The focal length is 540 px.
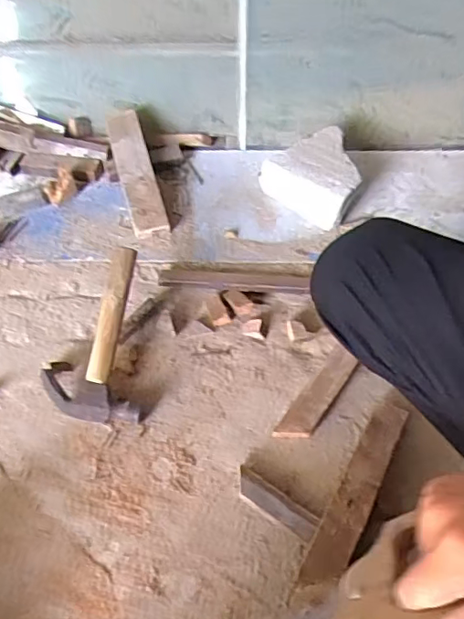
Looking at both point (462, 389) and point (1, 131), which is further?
point (1, 131)

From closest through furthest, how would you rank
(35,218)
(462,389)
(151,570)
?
1. (462,389)
2. (151,570)
3. (35,218)

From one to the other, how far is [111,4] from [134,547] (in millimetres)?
751

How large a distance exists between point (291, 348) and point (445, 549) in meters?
0.456

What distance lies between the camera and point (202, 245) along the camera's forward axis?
79.3 cm

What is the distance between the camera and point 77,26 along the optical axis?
818mm

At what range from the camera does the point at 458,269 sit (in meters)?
0.437

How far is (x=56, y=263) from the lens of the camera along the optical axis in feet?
2.539

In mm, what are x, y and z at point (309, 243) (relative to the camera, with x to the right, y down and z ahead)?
(113, -96, 801)

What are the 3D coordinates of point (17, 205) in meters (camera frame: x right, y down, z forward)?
(-0.324, -0.157, 0.807)

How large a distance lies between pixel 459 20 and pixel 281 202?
39.4 centimetres

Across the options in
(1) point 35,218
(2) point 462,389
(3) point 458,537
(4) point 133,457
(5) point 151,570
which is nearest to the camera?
(3) point 458,537

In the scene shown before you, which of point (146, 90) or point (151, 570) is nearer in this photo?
point (151, 570)

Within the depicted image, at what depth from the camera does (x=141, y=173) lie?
79.8 centimetres

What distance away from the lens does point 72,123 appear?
0.862 m

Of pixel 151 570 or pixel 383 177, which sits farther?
pixel 383 177

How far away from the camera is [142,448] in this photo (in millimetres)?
641

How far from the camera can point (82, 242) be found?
0.789 metres

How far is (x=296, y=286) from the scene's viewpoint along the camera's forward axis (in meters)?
0.747

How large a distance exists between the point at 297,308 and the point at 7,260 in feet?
1.389

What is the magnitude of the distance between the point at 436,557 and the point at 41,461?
0.489m

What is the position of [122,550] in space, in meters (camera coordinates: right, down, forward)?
(-0.120, 0.265, 0.583)

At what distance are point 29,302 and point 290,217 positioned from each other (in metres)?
0.401
